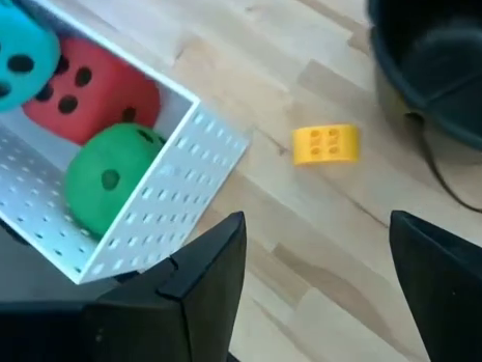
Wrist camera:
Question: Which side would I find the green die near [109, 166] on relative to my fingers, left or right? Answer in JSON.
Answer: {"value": "left"}

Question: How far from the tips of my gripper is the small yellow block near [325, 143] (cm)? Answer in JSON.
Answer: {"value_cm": 20.2}

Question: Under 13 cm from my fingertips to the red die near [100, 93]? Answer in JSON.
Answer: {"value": false}

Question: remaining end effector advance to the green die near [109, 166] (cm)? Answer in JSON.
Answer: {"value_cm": 15.5}

